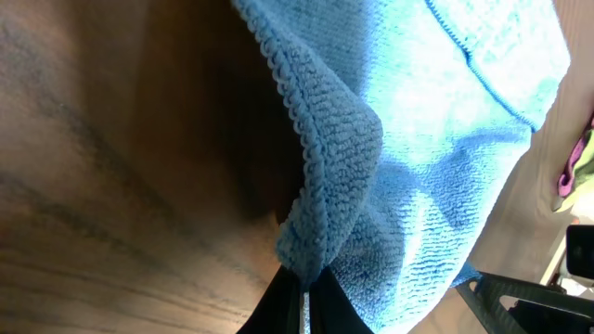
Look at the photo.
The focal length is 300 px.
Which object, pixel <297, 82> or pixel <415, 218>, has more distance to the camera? pixel <415, 218>
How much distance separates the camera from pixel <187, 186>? 92 millimeters
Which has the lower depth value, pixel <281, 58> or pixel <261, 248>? pixel <281, 58>
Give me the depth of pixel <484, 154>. 191 millimeters
